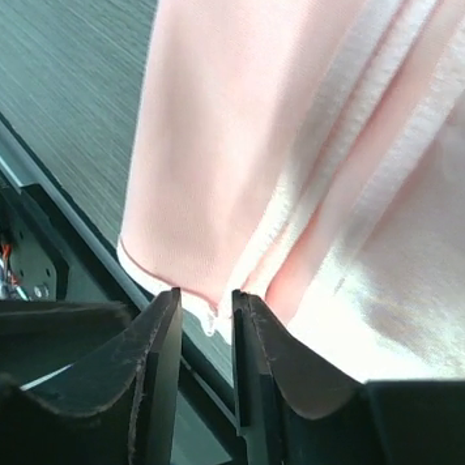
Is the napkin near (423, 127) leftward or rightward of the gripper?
right

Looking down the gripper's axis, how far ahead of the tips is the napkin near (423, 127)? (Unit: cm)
1.7 cm

